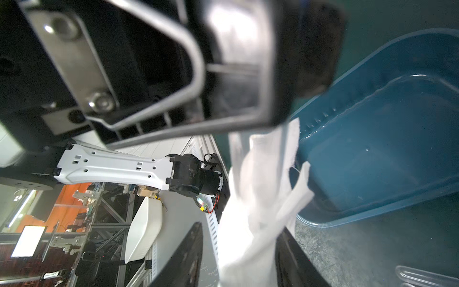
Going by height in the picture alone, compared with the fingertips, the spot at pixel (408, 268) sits lower.
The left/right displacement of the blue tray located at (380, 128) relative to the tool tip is 21.1 cm to the right.
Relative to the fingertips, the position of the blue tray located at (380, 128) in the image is higher.
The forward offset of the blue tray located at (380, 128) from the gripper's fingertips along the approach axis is 15.7 cm.
